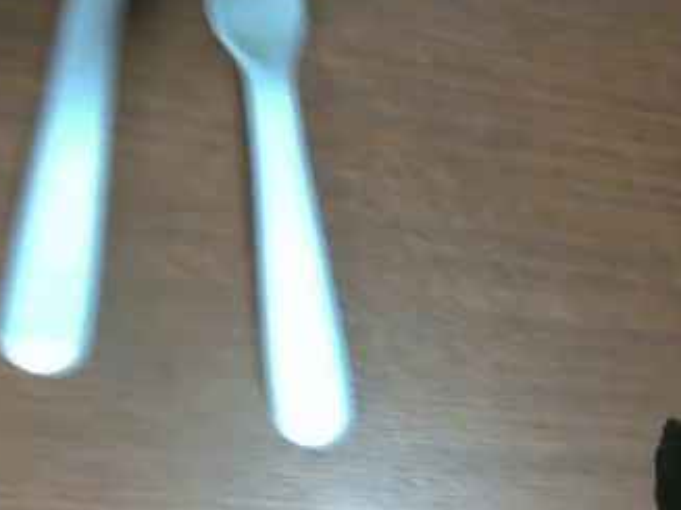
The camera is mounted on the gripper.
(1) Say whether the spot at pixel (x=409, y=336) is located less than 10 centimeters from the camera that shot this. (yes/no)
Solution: No
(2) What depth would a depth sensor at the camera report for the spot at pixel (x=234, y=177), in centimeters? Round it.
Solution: Looks like 19 centimeters.
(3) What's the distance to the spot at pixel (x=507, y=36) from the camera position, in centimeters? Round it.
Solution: 20 centimeters or so.
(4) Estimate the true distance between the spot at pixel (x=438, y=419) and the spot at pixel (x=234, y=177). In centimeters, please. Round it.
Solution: That's roughly 9 centimeters.
